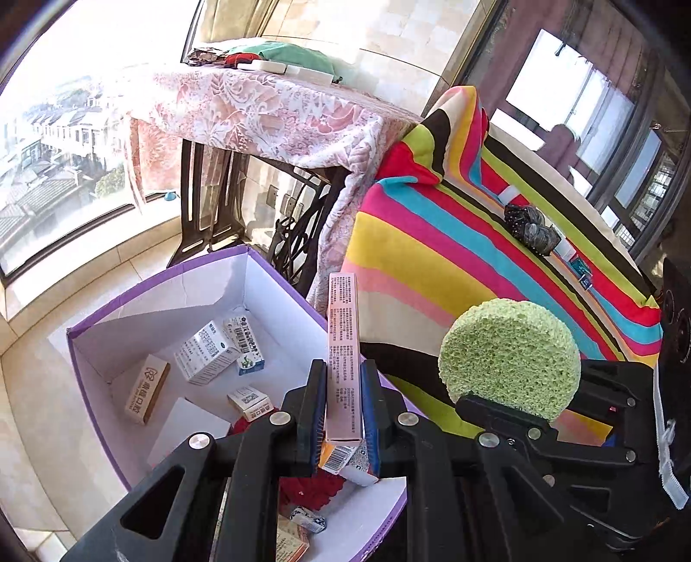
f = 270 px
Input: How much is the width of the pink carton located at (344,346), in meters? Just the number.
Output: 0.015
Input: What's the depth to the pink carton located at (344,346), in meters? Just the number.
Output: 0.125
